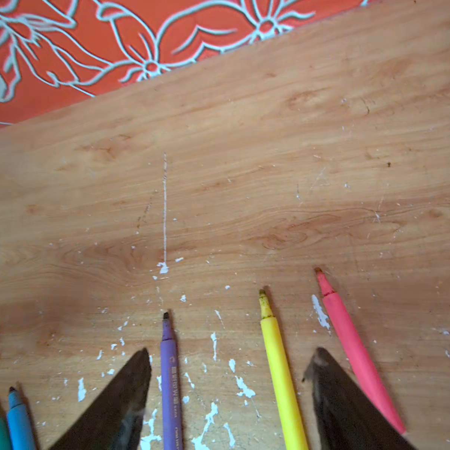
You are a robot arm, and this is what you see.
Query: If the white paint flecks @ (243,385) stays put and the pink pen @ (354,351) is nudged so they separate, which way is the pink pen @ (354,351) nudged, right or left, as the camera sees it?
Result: right
Query: Reading this photo right to left, which comes first, the white paint flecks @ (243,385) or the pink pen @ (354,351)?
Result: the pink pen
